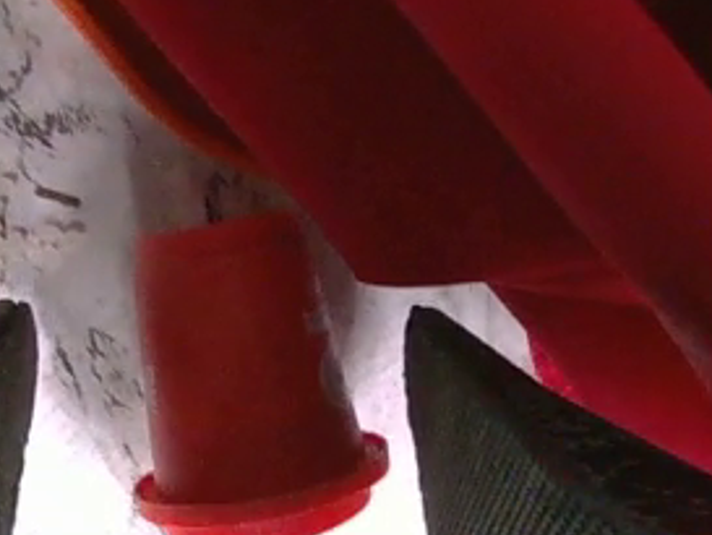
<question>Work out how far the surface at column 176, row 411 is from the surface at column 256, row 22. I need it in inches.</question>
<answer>2.2 inches</answer>
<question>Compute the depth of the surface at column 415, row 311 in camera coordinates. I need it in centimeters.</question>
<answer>14.3 centimeters</answer>
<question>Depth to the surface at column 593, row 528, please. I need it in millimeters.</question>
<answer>76 millimeters</answer>
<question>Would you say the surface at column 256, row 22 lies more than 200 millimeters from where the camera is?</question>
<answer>Nope</answer>
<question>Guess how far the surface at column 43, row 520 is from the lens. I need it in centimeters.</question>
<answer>16.3 centimeters</answer>
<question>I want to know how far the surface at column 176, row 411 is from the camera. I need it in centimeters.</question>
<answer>13.6 centimeters</answer>
